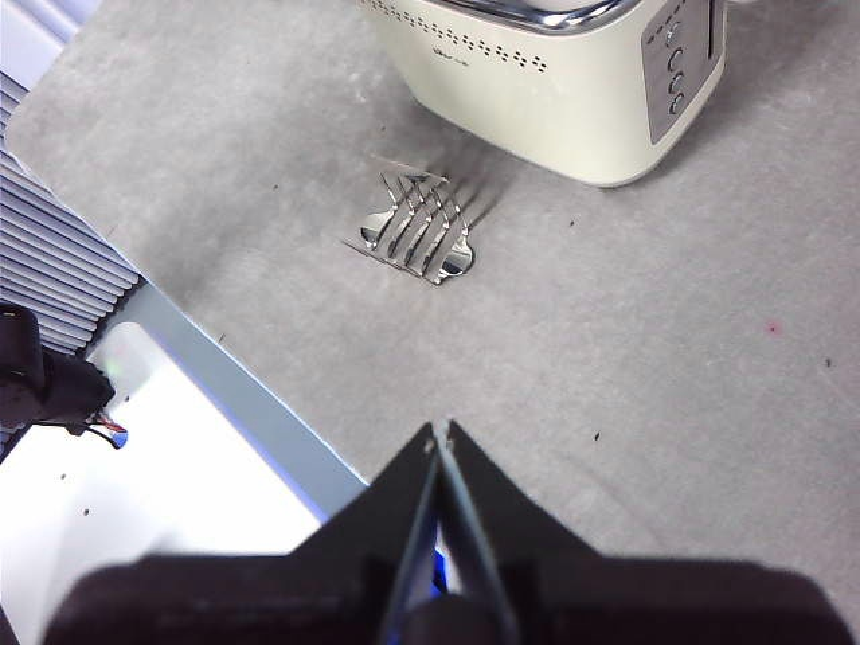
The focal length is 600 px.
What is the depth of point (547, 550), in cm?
8.0
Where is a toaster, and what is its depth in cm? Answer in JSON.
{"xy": [586, 88], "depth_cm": 35.0}
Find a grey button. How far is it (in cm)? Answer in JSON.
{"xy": [676, 57], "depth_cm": 36.1}
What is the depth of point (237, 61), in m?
0.675
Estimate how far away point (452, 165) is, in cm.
52.7
